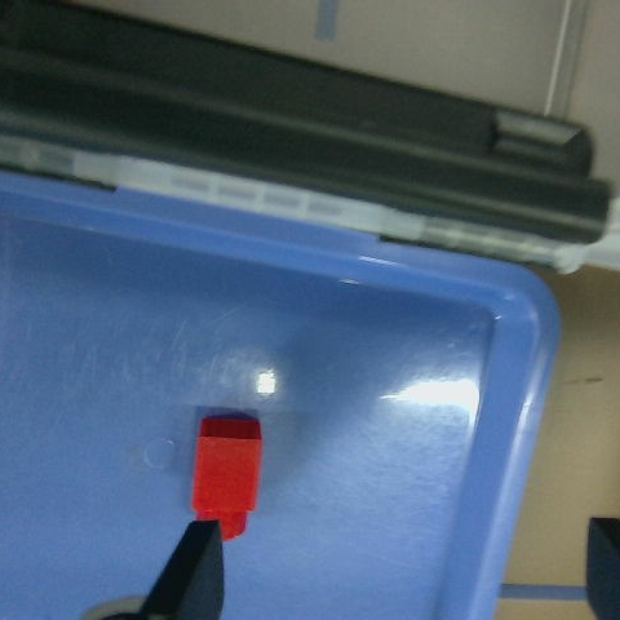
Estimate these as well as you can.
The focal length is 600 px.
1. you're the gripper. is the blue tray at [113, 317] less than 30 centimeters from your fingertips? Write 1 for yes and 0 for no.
1
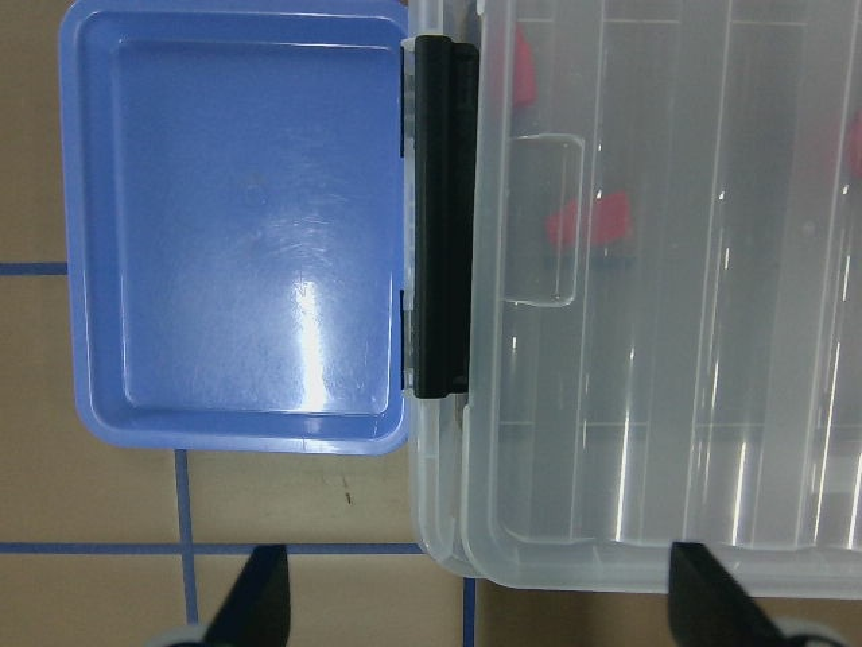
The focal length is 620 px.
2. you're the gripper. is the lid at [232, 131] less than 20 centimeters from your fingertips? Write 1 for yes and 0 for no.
0
